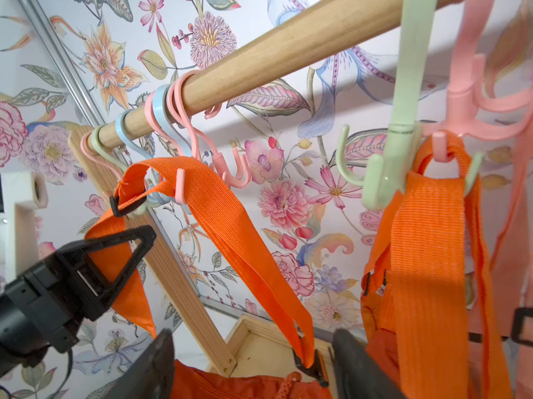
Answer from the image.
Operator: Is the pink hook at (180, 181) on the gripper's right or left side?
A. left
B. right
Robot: A
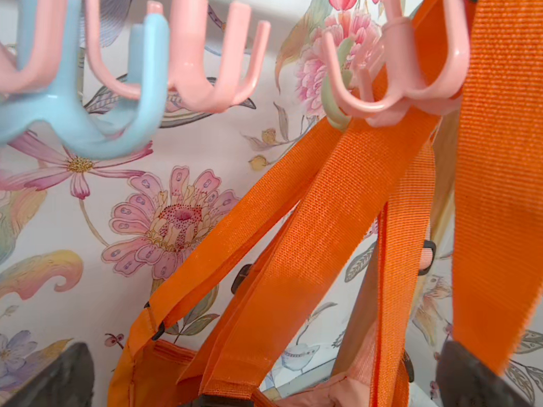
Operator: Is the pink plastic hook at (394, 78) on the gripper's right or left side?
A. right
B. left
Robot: A
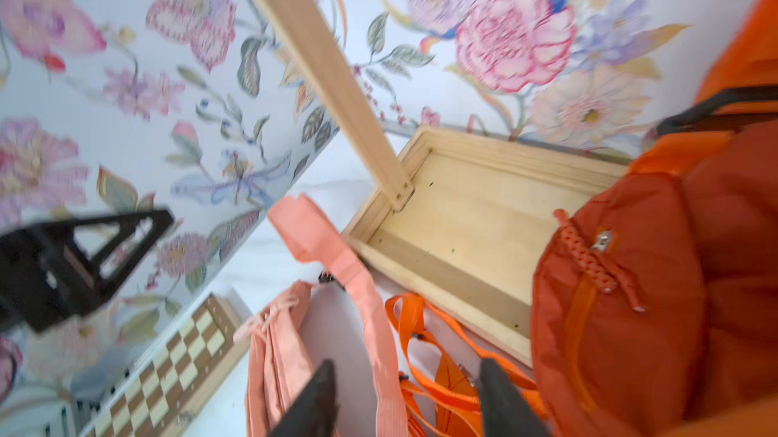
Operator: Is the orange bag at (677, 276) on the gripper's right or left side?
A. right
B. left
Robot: A
